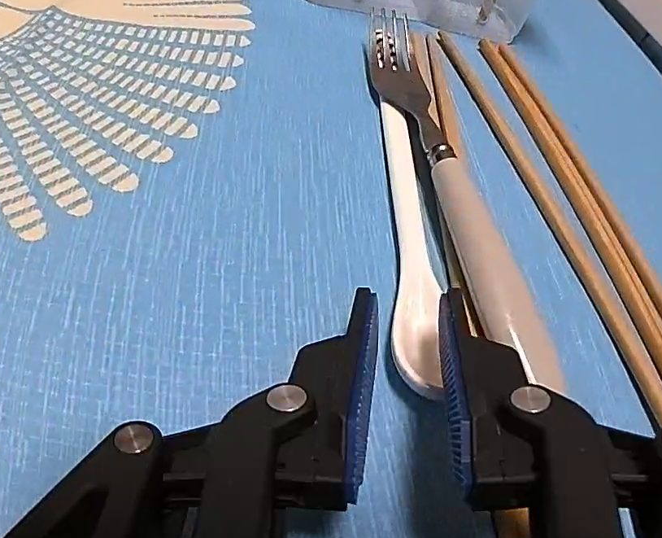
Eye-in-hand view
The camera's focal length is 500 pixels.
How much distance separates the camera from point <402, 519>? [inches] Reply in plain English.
Point <402, 519> is at a depth of 4.3 in.
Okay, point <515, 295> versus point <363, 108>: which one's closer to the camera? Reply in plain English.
Of point <515, 295> and point <363, 108>, nearest the camera position is point <515, 295>.
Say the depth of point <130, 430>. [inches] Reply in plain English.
The depth of point <130, 430> is 2.9 in.
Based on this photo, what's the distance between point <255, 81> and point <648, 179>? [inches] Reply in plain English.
The distance of point <255, 81> from point <648, 179> is about 8.0 in.
